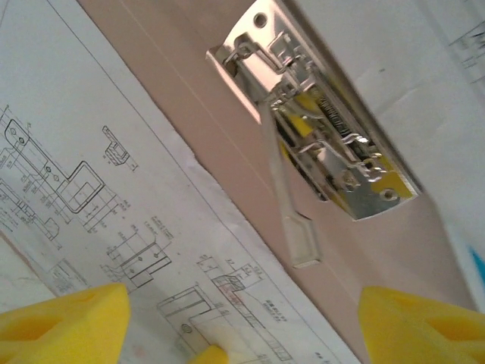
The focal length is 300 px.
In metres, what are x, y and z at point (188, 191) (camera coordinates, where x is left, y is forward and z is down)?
(0.030, 0.165, 0.004)

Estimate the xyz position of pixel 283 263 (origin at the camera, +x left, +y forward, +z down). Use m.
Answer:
(-0.022, 0.161, 0.043)

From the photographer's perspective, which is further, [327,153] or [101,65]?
[101,65]

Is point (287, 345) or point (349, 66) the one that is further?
point (287, 345)

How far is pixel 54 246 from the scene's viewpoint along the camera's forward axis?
0.24m

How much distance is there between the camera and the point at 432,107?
10.8 centimetres

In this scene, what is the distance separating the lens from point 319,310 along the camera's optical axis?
0.17 meters

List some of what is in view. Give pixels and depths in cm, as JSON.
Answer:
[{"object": "card", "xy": [302, 237], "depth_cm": 9.2}]

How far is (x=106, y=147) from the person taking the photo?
17.4 cm

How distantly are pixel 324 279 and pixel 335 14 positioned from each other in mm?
122

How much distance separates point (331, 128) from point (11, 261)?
1.012 ft

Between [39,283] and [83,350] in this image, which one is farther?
[39,283]

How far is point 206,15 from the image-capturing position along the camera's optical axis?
12.4 centimetres

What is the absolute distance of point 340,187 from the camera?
132mm

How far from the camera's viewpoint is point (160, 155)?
162 millimetres

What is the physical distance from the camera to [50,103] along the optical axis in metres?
0.18

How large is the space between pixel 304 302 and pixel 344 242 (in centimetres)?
4.7

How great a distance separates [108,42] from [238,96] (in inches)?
2.89
